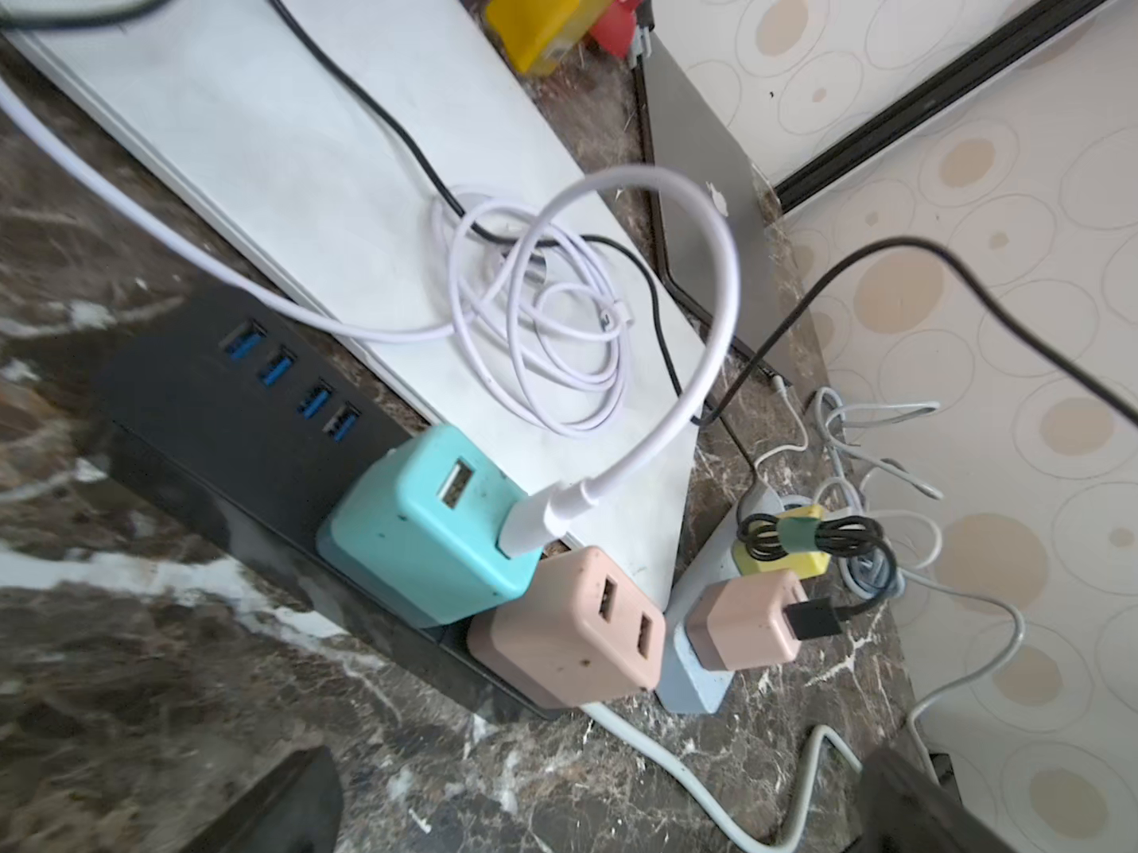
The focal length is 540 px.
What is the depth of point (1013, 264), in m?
0.620
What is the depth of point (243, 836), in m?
0.073
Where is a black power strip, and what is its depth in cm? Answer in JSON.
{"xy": [245, 435], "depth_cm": 13.8}
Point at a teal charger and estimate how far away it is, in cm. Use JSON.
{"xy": [415, 525], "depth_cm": 11.7}
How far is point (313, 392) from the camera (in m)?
0.156
